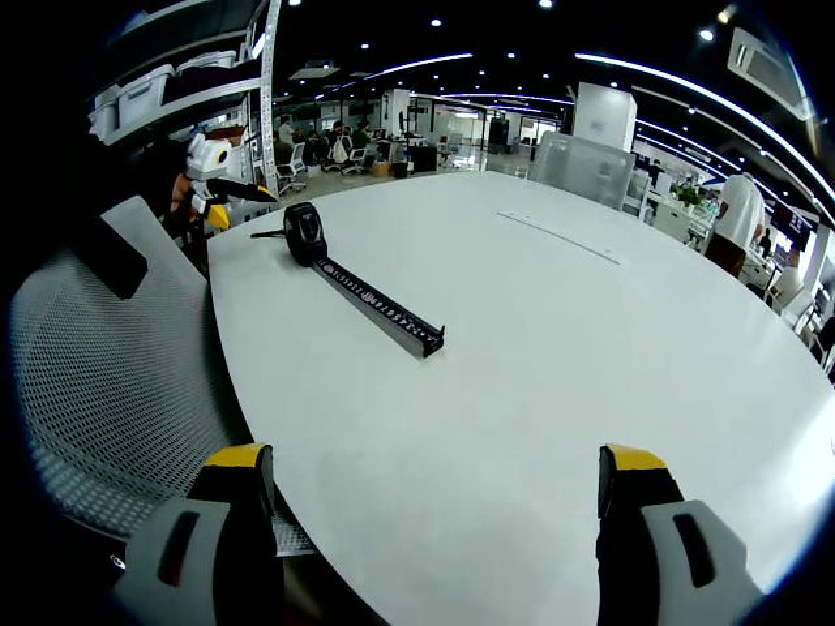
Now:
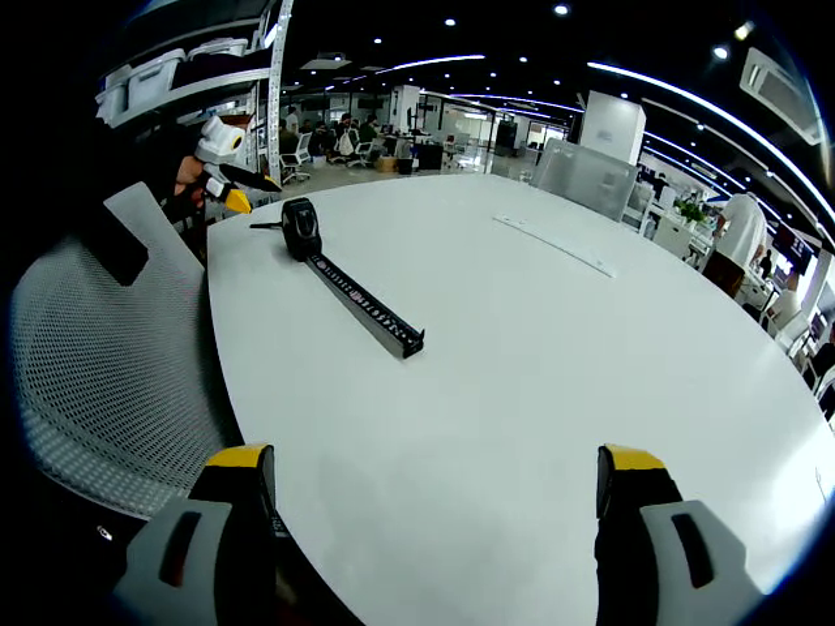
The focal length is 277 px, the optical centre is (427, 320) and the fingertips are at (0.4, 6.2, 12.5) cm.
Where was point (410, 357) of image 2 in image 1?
[431, 356]
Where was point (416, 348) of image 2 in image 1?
[437, 346]
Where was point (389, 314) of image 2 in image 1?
[405, 314]
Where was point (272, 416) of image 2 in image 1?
[282, 420]
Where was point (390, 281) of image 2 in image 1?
[401, 280]
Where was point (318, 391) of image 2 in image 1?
[334, 395]
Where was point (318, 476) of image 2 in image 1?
[334, 476]
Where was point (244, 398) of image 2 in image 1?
[255, 408]
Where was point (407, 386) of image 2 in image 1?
[426, 385]
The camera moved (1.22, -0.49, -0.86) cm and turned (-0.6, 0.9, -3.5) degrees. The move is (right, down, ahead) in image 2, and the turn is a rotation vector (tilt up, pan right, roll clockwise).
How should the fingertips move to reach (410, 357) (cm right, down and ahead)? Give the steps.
Same point in image 1: (431, 356)
Lens distortion: too large to triangulate
Depth ≈ 26.1 cm
Right of the camera = (x - centre x) * depth / focal length = (410 - 427) * 26.1 / 277 = -1.6 cm
Down from the camera = (y - centre y) * depth / focal length = (357 - 320) * 26.1 / 277 = 3.5 cm
From the fingertips = (right, down, depth) - fingertips = (-1.6, 3.5, 26.1) - (0.4, 6.2, 12.5) = (-2.0, -2.7, 13.6) cm
Would the fingertips close on that exact spot? no
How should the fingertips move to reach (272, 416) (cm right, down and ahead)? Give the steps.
Same point in image 1: (282, 420)
Lens distortion: too large to triangulate
Depth ≈ 19.4 cm
Right of the camera ≈ -12.9 cm
Down from the camera ≈ 8.0 cm
From the fingertips = (right, down, depth) - fingertips = (-12.9, 8.0, 19.4) - (0.4, 6.2, 12.5) = (-13.3, 1.8, 6.9) cm
Would the fingertips close on that exact spot? no
